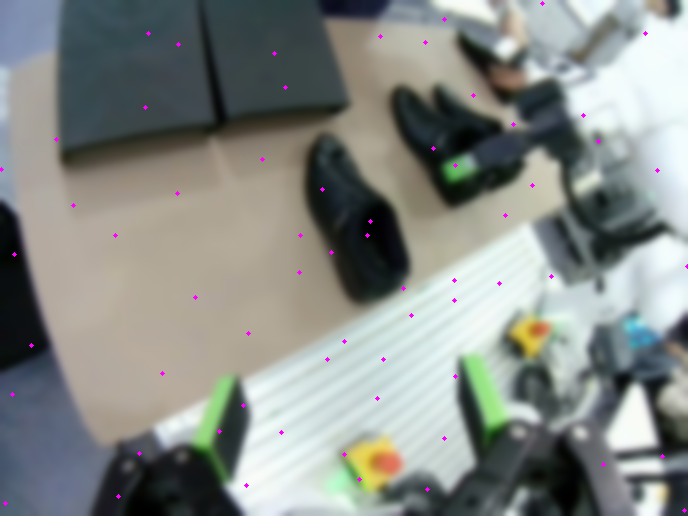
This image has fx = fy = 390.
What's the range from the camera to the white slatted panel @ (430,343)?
The white slatted panel @ (430,343) sits about 769 mm away.

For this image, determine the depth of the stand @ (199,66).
464 mm, roughly.

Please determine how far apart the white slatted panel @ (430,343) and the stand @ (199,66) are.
Around 649 mm, point to point.

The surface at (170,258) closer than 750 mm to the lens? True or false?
True.

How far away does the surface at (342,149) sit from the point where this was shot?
Around 590 mm.

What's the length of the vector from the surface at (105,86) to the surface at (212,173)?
I'd say 201 mm.

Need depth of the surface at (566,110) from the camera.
I'd estimate 356 mm.

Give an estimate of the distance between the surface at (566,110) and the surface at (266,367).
Straight line: 468 mm.

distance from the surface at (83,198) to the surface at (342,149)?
Estimated: 385 mm.

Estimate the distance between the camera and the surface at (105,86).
I'd estimate 394 mm.

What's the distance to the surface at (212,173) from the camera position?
520 mm.

